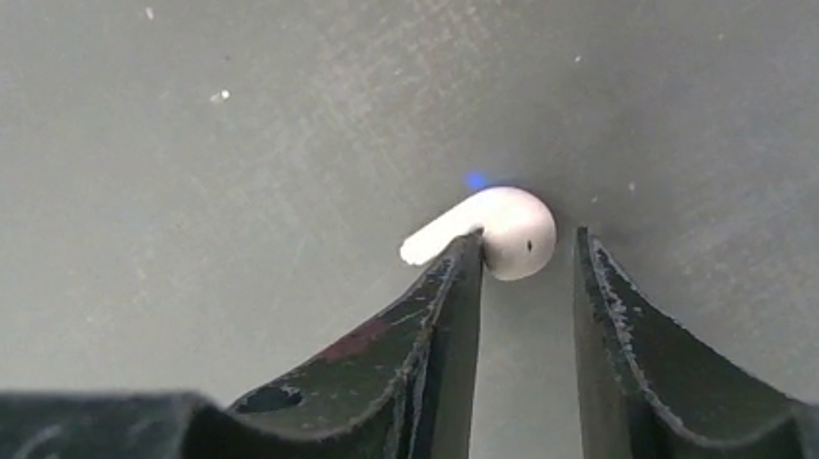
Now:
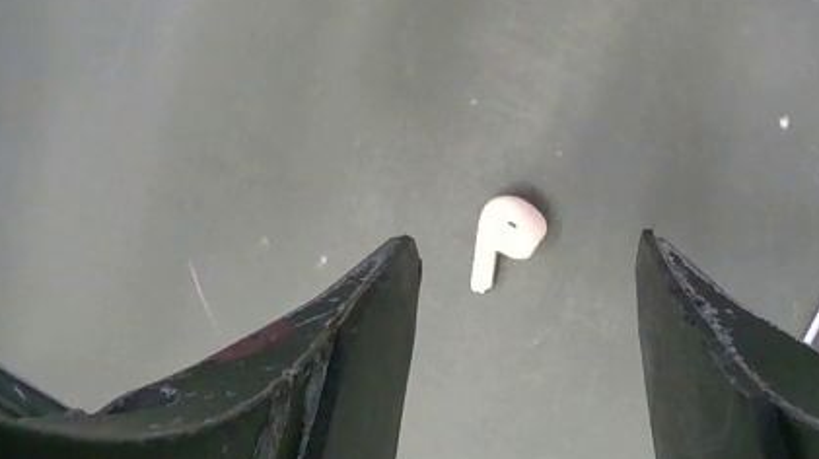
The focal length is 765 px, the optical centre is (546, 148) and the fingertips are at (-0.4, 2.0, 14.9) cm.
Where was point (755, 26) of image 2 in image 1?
out of view
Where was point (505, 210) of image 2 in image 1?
[512, 204]
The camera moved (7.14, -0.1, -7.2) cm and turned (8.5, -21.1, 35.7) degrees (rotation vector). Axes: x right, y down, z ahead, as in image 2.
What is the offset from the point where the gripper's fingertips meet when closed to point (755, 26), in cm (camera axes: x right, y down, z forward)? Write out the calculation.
In image 1: out of view, so can't triangulate
Depth ≈ 18.7 cm
Right of the camera = (x - centre x) * depth / focal length = (755 - 546) * 18.7 / 765 = 5.1 cm
Down from the camera = (y - centre y) * depth / focal length = (26 - 148) * 18.7 / 765 = -3.0 cm
From the fingertips = (right, down, depth) - fingertips = (5.1, -3.0, 18.7) - (-0.4, 2.0, 14.9) = (5.5, -5.0, 3.8) cm
Between the fingers? no
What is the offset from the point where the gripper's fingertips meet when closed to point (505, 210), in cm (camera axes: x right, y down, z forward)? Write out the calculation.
In image 1: (512, 204)
Lens distortion: small
With the camera's turn undone = (512, 204) rotated by (-8.5, 21.1, -35.7) degrees = (867, 240)
Disparity in x = 867 - 505 = 362 px
Pixels from centre = 867 - 546 = 321 px
Depth = (focal length * move right - pixels from centre * move ahead) / disparity = (765 * 7.14 - 321 * (-7.2)) / 362 = (5462.1 - (-2311.2)) / 362 = 7773.3 / 362 = 21.5 cm
Right of the camera = (x - centre x) * depth / focal length = (505 - 546) * 21.5 / 765 = -1.2 cm
Down from the camera = (y - centre y) * depth / focal length = (210 - 148) * 21.5 / 765 = 1.7 cm
From the fingertips = (right, down, depth) - fingertips = (-1.2, 1.7, 21.5) - (-0.4, 2.0, 14.9) = (-0.8, -0.3, 6.6) cm
Between the fingers? no
